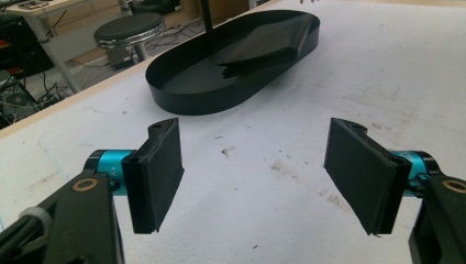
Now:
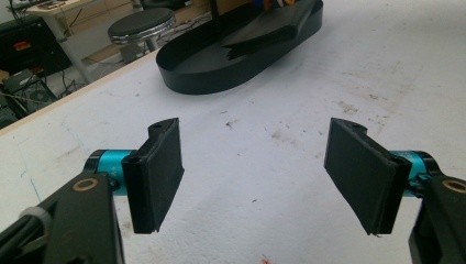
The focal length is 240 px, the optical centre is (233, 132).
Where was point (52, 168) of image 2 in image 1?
[24, 199]
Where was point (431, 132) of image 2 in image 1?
hidden
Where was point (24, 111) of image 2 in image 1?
[2, 116]
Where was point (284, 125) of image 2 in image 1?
[284, 155]
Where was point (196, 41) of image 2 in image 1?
[188, 54]
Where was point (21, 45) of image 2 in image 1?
[0, 44]
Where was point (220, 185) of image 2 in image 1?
[216, 226]
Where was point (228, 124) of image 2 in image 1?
[223, 152]
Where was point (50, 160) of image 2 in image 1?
[22, 188]
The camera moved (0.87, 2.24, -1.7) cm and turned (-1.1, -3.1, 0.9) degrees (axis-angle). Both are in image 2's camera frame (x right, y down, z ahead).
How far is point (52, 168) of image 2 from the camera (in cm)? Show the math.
Same point in image 1: (24, 199)
Lens distortion: small
With the camera's turn undone = (24, 199) rotated by (1.1, 3.1, -0.9) degrees = (48, 194)
Parallax in y = 194 − 168 = 26 px
Pixels from centre = 194 − 132 = 62 px
Depth = (focal length × move down − pixels from centre × move ahead) / parallax = (240 × 2.24 − 62 × (-1.7)) / 26 = (537.6 − (-105.4)) / 26 = 643 / 26 = 24.7 cm
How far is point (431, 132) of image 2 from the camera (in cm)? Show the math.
Same point in image 1: hidden, so can't triangulate
Depth by eye ≈ 19.0 cm
